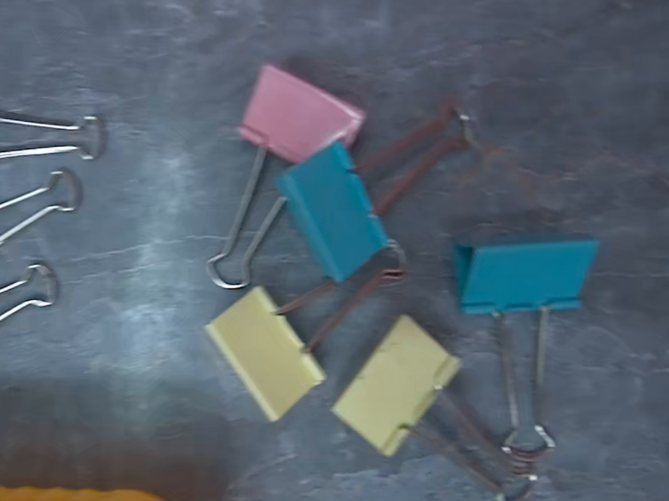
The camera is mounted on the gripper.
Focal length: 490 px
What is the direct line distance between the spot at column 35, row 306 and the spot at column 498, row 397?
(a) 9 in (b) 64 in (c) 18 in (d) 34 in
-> a
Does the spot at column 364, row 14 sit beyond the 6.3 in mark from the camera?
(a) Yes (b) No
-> a
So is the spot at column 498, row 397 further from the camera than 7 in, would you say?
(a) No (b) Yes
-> b
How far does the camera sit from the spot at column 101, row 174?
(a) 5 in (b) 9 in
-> b
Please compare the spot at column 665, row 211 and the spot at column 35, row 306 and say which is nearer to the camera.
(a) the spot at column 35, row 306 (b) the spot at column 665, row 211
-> a
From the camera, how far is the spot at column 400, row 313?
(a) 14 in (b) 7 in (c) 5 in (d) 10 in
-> d
